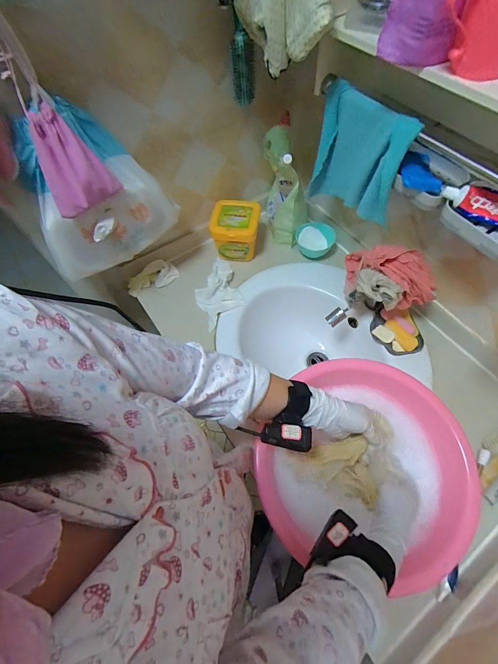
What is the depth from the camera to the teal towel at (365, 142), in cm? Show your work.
Edge pixels: (355, 88), (311, 196)
True span across the line of sight ≈ 21.3 cm
Span in pixels = √((355 − 311)² + (196 − 88)²) = 117 px
Focal length ≈ 320 px
Distance from the camera = focal length × true span / span in pixels = 320 × 21.3 / 117 = 58.3 cm
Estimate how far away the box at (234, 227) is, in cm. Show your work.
Edge pixels: (234, 200), (234, 261)
True span across the line of sight ≈ 16.3 cm
Span in pixels = 261 − 200 = 61 px
Distance from the camera = focal length × true span / span in pixels = 320 × 16.3 / 61 = 85.5 cm
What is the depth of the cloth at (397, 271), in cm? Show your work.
Edge pixels: (344, 285), (435, 285)
True span across the line of sight ≈ 18.2 cm
Span in pixels = 435 − 344 = 91 px
Distance from the camera = focal length × true span / span in pixels = 320 × 18.2 / 91 = 64.0 cm
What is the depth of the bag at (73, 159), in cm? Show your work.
Edge pixels: (40, 104), (96, 206)
True span across the line of sight ≈ 17.7 cm
Span in pixels = √((96 − 40)² + (206 − 104)²) = 116 px
Distance from the camera = focal length × true span / span in pixels = 320 × 17.7 / 116 = 48.8 cm
